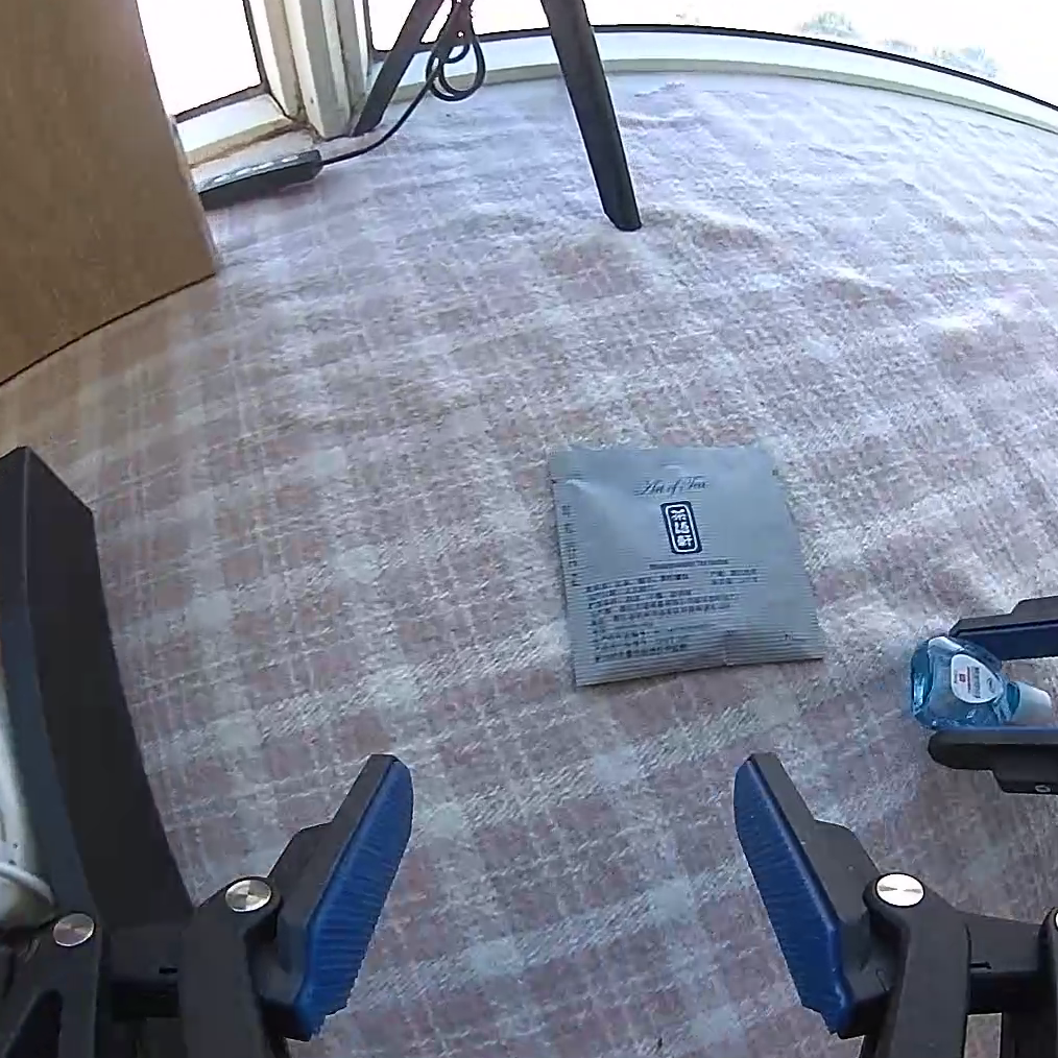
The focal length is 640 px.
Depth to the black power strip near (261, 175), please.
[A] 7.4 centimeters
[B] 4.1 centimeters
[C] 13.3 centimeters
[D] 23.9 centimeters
D
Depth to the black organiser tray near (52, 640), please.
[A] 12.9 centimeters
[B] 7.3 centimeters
A
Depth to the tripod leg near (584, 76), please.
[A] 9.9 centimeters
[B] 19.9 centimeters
B
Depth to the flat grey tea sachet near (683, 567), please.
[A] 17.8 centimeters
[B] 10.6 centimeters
A
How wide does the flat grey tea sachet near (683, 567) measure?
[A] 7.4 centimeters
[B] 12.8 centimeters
A
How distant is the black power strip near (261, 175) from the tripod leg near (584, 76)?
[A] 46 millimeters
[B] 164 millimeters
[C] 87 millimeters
B
